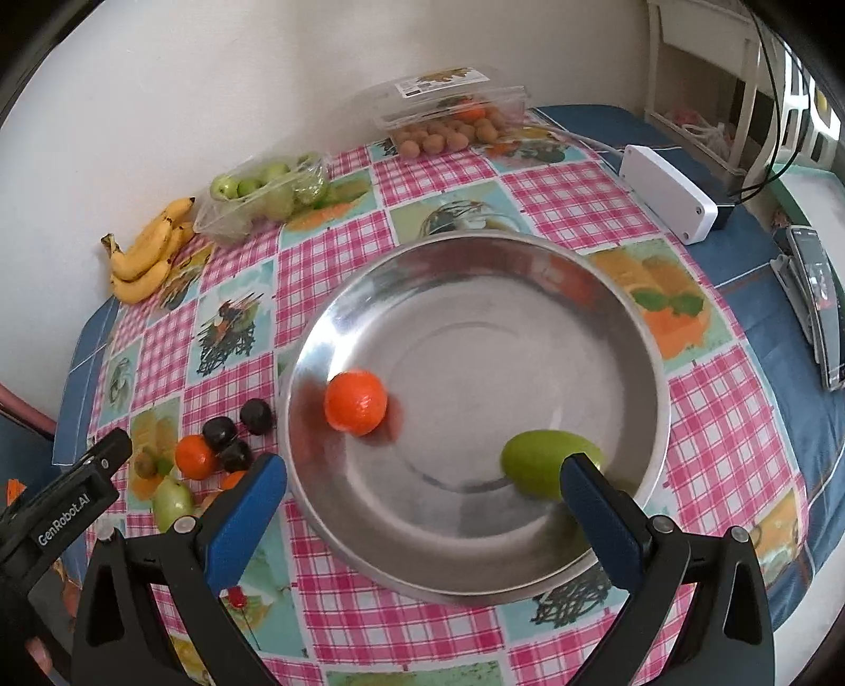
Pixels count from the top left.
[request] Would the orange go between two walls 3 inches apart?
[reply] yes
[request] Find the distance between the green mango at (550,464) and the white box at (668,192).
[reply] around 10.7 inches
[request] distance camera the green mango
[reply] around 5.6 inches
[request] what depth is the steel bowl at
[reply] around 8.0 inches
